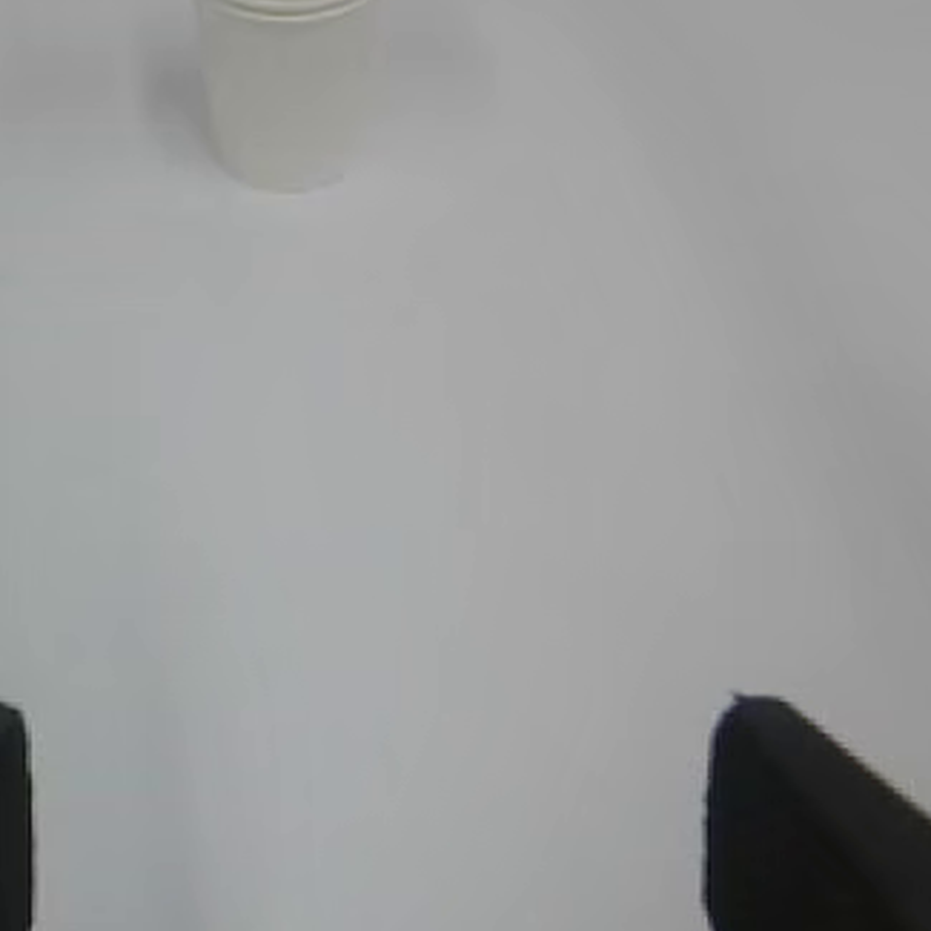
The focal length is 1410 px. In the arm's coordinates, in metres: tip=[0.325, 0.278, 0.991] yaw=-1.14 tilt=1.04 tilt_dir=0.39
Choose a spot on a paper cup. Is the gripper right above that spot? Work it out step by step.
Paper cup: pixel (290, 27)
Spot straight below the gripper: below the picture
Gap right in the picture: about -0.011 m
Gap up in the picture: about 0.325 m
Picture right, in the arm's axes = (cos(yaw), sin(yaw)) = (cos(-1.14), sin(-1.14)) = (0.418, -0.909)
Picture up, in the arm's axes = (-sin(yaw), cos(yaw)) = (0.909, 0.418)
Move = gap right * picture right + gap up * picture up = -0.011 * (0.418, -0.909) + 0.325 * (0.909, 0.418) = (0.291, 0.146) m
Goal = tip + move = (0.325, 0.278) + (0.291, 0.146) = (0.616, 0.424) m
Distance to move = sqrt(0.291^2 + 0.146^2) = 0.326 m
Lined up (within 0.02 m)? 0.326 >= 0.02, so no
